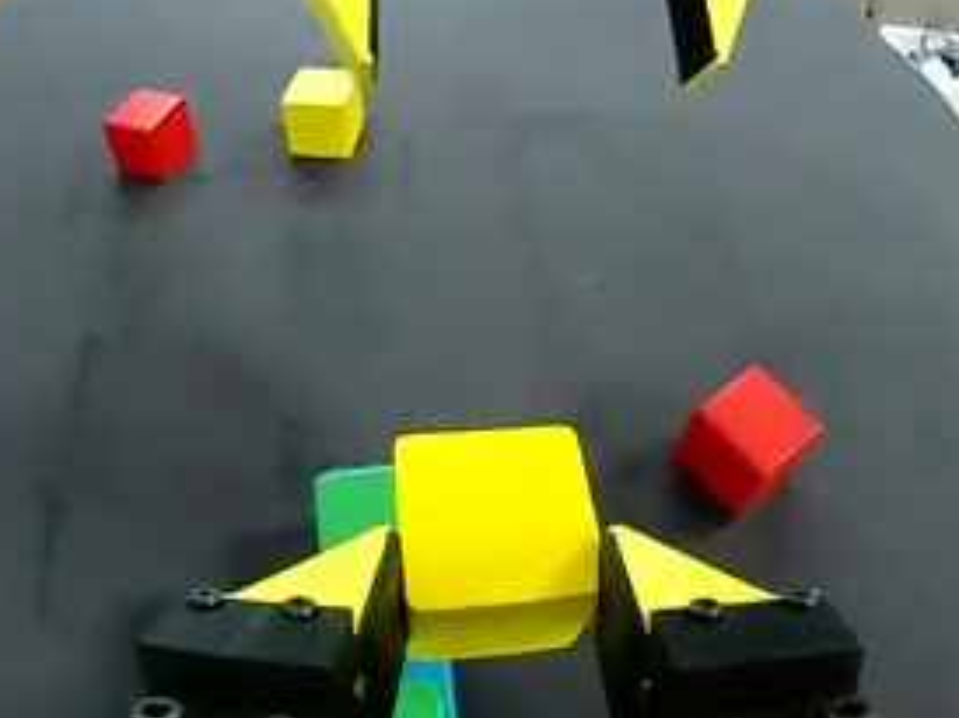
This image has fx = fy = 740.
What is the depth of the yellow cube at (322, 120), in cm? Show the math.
Actual span: about 4.1 cm
Edge pixels: (322, 71), (322, 159)
Apparent span = 159 - 71 = 88 px
Distance from the camera = focal length * actual span / apparent span = 740 * 4.1 / 88 = 34.5 cm
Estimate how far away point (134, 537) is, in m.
0.202
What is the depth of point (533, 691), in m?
0.179
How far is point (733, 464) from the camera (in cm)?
20.7
